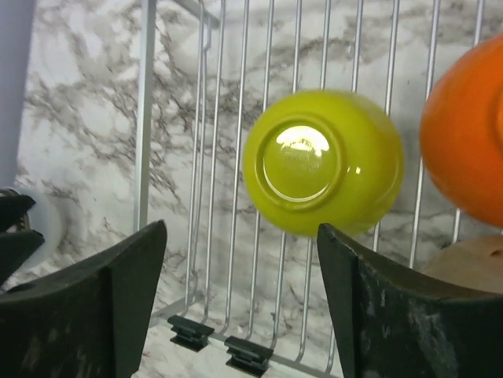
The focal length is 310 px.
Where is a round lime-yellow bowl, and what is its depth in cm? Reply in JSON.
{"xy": [324, 153], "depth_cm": 17.7}
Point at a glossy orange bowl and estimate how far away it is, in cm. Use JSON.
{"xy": [461, 122], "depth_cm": 15.7}
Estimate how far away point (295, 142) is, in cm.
18.6
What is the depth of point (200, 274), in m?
0.346
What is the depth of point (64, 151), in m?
0.462
